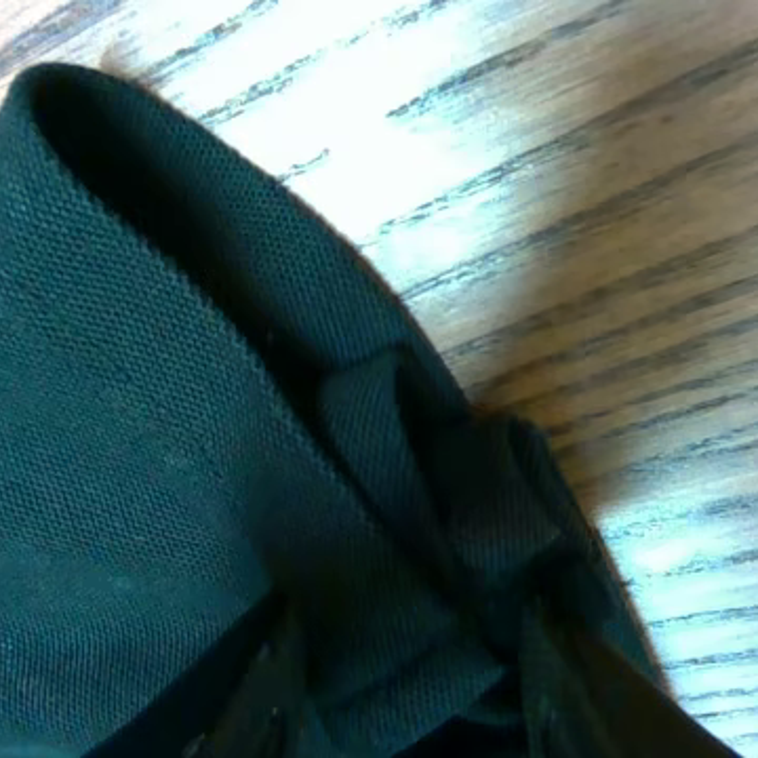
How far is the dark fabric @ <148, 430> from my fingertips (cm)? Round it. Tell me briefly.
5 cm from the fingertips.
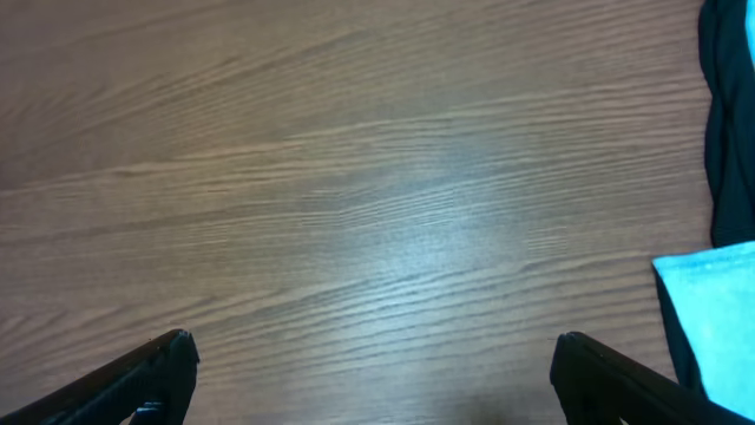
How far is the dark fabric @ <724, 48> from my fingertips (cm)? Round it. Tell me briefly.
45 cm from the fingertips.
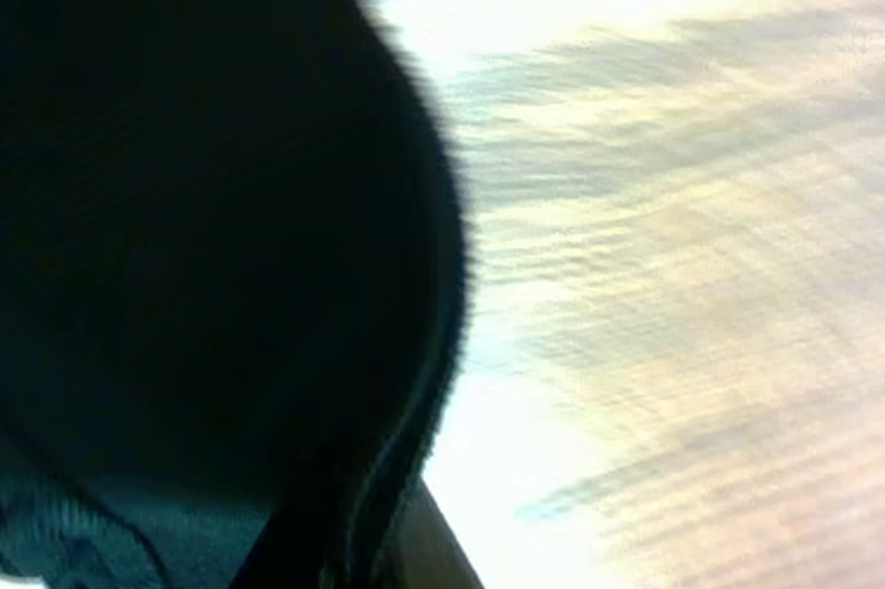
How far is the dark fabric @ <34, 232> from my fingertips (cm)? Round it. Tell me briefly.
9 cm from the fingertips.
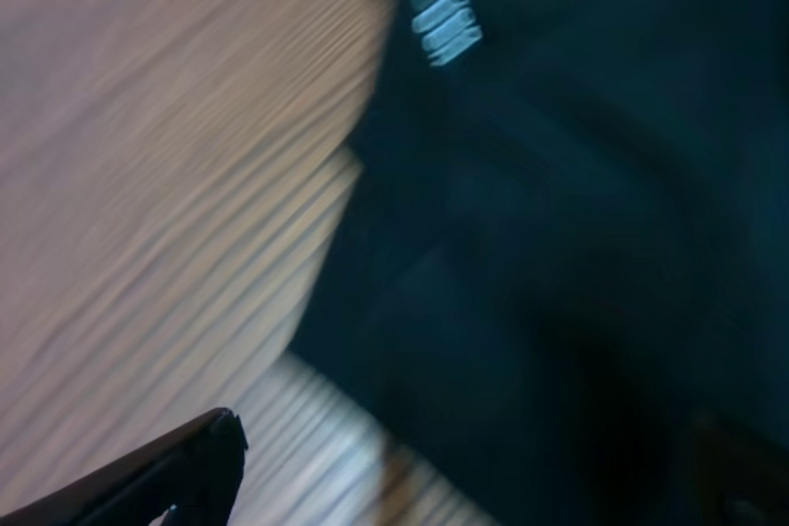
How far is the dark fabric @ <629, 254> from my fingertips (cm)? Round it. Tell me briefly.
11 cm from the fingertips.
